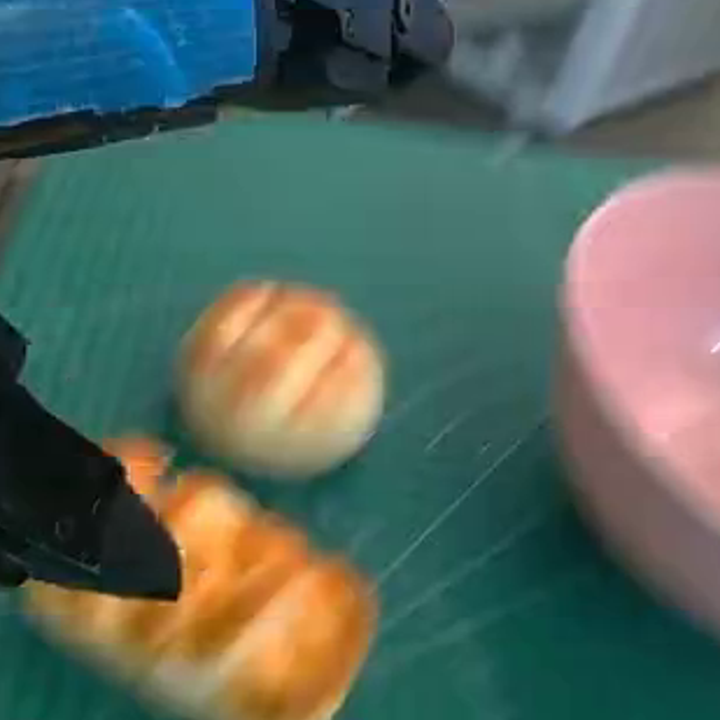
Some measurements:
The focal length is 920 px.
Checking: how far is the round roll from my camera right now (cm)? Roughly 32.0 centimeters
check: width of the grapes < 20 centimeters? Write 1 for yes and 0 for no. Grapes not visible
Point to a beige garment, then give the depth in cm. Not in this picture
